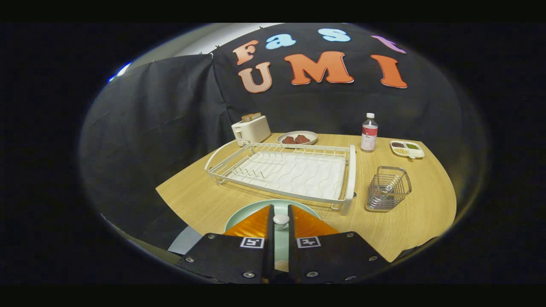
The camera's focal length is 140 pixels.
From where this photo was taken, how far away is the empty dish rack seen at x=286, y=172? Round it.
Roughly 18 in
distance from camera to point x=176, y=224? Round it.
Roughly 35 in
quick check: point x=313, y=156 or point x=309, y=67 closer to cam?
Point x=313, y=156
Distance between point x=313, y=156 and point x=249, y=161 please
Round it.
Roughly 10 in
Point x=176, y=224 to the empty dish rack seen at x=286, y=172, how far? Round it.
Roughly 48 in
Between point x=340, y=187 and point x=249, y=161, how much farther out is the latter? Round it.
Roughly 9 in
